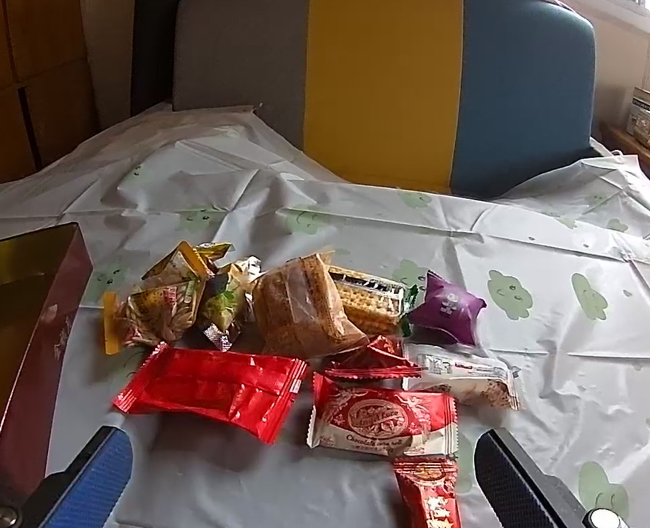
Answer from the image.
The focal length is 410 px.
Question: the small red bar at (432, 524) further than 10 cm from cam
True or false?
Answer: true

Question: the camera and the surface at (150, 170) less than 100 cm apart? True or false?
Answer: true

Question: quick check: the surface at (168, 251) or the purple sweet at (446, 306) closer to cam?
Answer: purple sweet at (446, 306)

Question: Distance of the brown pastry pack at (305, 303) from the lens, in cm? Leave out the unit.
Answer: 27.2

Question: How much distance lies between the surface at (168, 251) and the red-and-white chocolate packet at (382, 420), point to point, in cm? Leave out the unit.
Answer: 26.6

